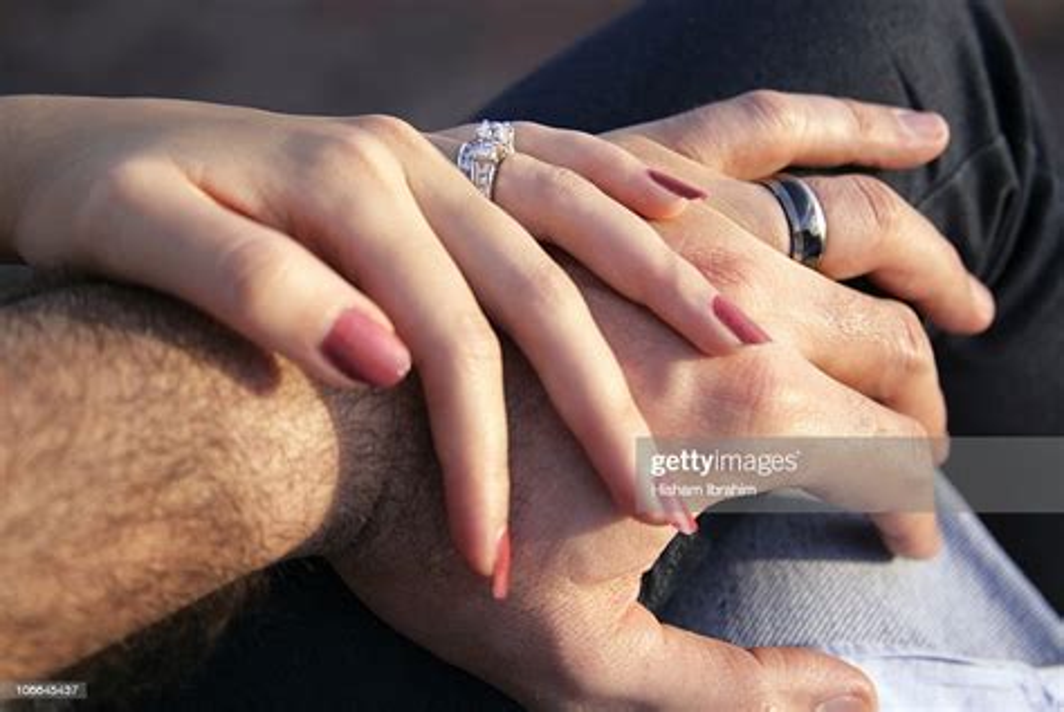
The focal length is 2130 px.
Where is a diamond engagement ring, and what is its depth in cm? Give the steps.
Pixel: (485, 153)
Opposite edges: (474, 185), (501, 122)
Span in pixels = √((501 − 474)² + (185 − 122)²) = 69 px
Physical span ≈ 1.5 cm
Depth = focal length × physical span / span in pixels = 2130 × 1.5 / 69 = 46.3 cm
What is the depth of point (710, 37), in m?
0.549
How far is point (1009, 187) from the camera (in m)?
0.563
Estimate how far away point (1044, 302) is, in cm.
56.9
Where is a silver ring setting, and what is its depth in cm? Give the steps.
Pixel: (802, 218)
Opposite edges: (784, 174), (818, 263)
Span in pixels = √((818 − 784)² + (263 − 174)²) = 95 px
Physical span ≈ 2.2 cm
Depth = focal length × physical span / span in pixels = 2130 × 2.2 / 95 = 49.3 cm
